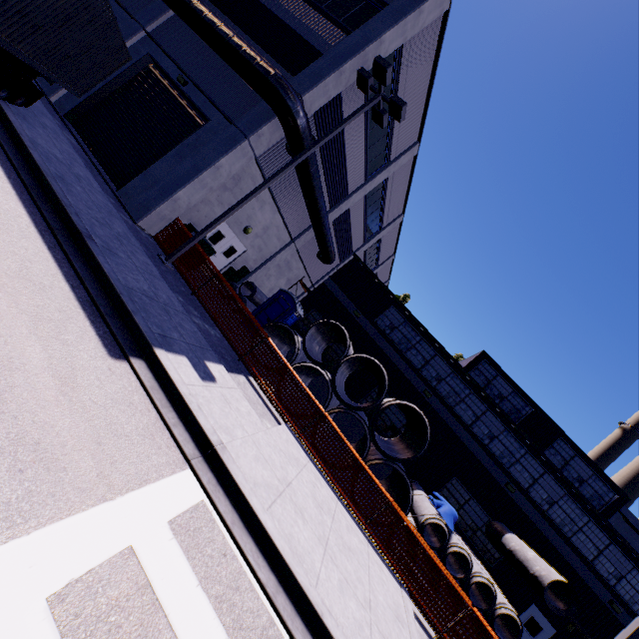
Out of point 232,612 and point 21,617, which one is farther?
point 232,612

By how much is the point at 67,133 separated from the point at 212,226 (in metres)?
7.23

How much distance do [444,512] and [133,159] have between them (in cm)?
1829

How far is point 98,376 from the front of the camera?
423cm

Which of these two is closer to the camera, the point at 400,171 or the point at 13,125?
the point at 13,125

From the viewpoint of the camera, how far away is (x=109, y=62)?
1059 cm

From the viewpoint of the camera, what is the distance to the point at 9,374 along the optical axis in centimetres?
313

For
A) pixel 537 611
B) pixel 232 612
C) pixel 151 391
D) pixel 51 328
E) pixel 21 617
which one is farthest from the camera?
pixel 537 611

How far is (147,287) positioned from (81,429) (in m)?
4.71

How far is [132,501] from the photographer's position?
3.33 metres

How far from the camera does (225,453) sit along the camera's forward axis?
16.6 ft

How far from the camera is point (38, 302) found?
424cm

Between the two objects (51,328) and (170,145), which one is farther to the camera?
(170,145)

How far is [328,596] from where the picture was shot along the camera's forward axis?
481 centimetres

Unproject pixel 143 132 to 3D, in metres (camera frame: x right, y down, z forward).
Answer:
(-7.20, -7.65, 13.06)

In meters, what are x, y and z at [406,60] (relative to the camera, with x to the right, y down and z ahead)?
(3.83, -11.37, 14.02)

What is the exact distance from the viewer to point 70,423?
334 centimetres

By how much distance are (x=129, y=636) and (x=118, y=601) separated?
25cm

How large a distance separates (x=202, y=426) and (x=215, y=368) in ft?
8.51

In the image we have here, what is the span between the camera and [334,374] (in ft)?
38.0

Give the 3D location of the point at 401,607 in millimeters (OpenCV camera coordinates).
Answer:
(1843, 6445, 7148)

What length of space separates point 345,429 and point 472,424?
6.85 meters

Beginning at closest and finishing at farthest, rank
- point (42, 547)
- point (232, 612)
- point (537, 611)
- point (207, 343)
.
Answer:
point (42, 547), point (232, 612), point (207, 343), point (537, 611)
